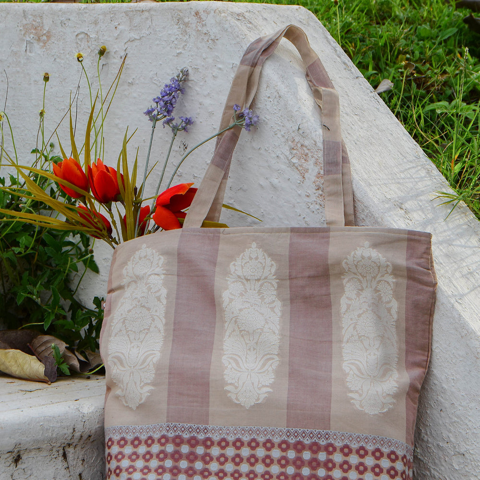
Operator: What is the length of the lavender sprig seen at (167, 98) at its widest or tallest, whichever is longer? Reply in plain English.
Robot: The maximum extent of the lavender sprig seen at (167, 98) is roughly 3.0 inches.
Operator: Give an estimate of the distance between the lavender sprig seen at (167, 98) and the flower stem seen at (146, 169). Reply in plain English.
Robot: The real-world distance between the lavender sprig seen at (167, 98) and the flower stem seen at (146, 169) is approximately 4.1 inches.
Operator: the depth at the flower stem seen at (146, 169)? Reply in plain English.
Robot: The camera is separated from the flower stem seen at (146, 169) by 31.5 inches.
Operator: Looking at this photo, what's the depth of the lavender sprig seen at (167, 98)? Reply in plain English.
Robot: The lavender sprig seen at (167, 98) is at a depth of 33.2 inches.
